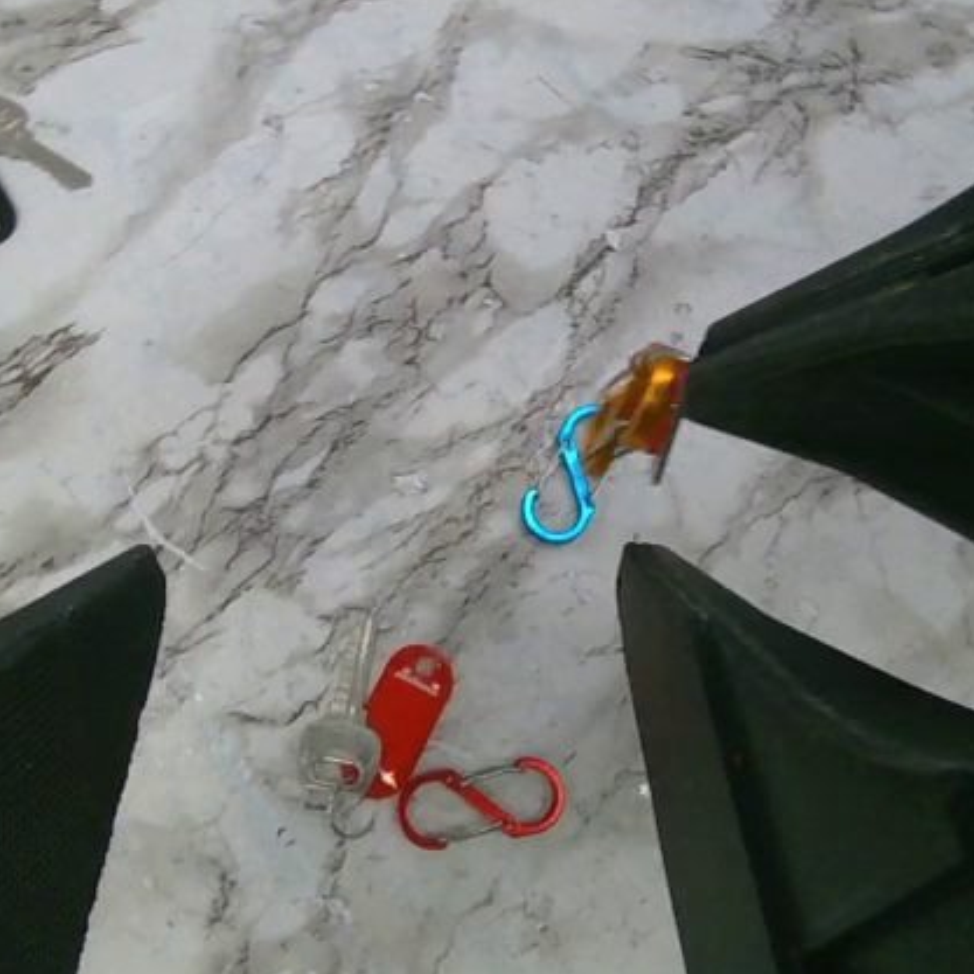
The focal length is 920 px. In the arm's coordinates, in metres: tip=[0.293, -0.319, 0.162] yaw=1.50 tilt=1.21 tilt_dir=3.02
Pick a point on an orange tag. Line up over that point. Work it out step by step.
Orange tag: pixel (643, 405)
Where the gripper would land: (355, 661)
Offset right in the image ≈ 0.048 m
Offset up in the image ≈ 0.033 m
Image right, in the arm's axes = (cos(yaw), sin(yaw)) = (cos(1.50), sin(1.50)) = (0.071, 0.997)
Image up, in the arm's axes = (-sin(yaw), cos(yaw)) = (-0.997, 0.071)
Move = offset right × image right + offset up × image up = 0.048 × (0.071, 0.997) + 0.033 × (-0.997, 0.071) = (-0.029, 0.050) m
New position = tip + move = (0.293, -0.319) + (-0.029, 0.050) = (0.264, -0.269) m
Distance to move = √((-0.029)² + 0.050²) = 0.058 m
Already lined up (within 0.02 m)? 0.058 ≥ 0.02, so no
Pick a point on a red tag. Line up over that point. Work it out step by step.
Red tag: pixel (409, 701)
Where the gripper would land: (355, 661)
Offset right in the image ≈ 0.017 m
Offset up in the image ≈ -0.012 m
Image right, in the arm's axes = (cos(yaw), sin(yaw)) = (cos(1.50), sin(1.50)) = (0.071, 0.997)
Image up, in the arm's axes = (-sin(yaw), cos(yaw)) = (-0.997, 0.071)
Move = offset right × image right + offset up × image up = 0.017 × (0.071, 0.997) + (-0.012) × (-0.997, 0.071) = (0.013, 0.016) m
New position = tip + move = (0.293, -0.319) + (0.013, 0.016) = (0.306, -0.303) m
Distance to move = √(0.013² + 0.016²) = 0.021 m
Already lined up (within 0.02 m)? 0.021 ≥ 0.02, so no
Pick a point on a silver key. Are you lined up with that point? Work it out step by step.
Silver key: pixel (342, 732)
Where the gripper would land: (355, 661)
Offset right in the image ≈ -0.004 m
Offset up in the image ≈ -0.020 m
Image right, in the arm's axes = (cos(yaw), sin(yaw)) = (cos(1.50), sin(1.50)) = (0.071, 0.997)
Image up, in the arm's axes = (-sin(yaw), cos(yaw)) = (-0.997, 0.071)
Move = offset right × image right + offset up × image up = -0.004 × (0.071, 0.997) + (-0.020) × (-0.997, 0.071) = (0.020, -0.005) m
New position = tip + move = (0.293, -0.319) + (0.020, -0.005) = (0.313, -0.324) m
Distance to move = √(0.020² + (-0.005)²) = 0.021 m
Lined up (within 0.02 m)? 0.021 ≥ 0.02, so no
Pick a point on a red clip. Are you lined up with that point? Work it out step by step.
Red clip: pixel (482, 802)
Where the gripper would land: (355, 661)
Offset right in the image ≈ 0.038 m
Offset up in the image ≈ -0.041 m
Image right, in the arm's axes = (cos(yaw), sin(yaw)) = (cos(1.50), sin(1.50)) = (0.071, 0.997)
Image up, in the arm's axes = (-sin(yaw), cos(yaw)) = (-0.997, 0.071)
Move = offset right × image right + offset up × image up = 0.038 × (0.071, 0.997) + (-0.041) × (-0.997, 0.071) = (0.044, 0.035) m
New position = tip + move = (0.293, -0.319) + (0.044, 0.035) = (0.337, -0.284) m
Distance to move = √(0.044² + 0.035²) = 0.056 m
Lined up (within 0.02 m)? 0.056 ≥ 0.02, so no
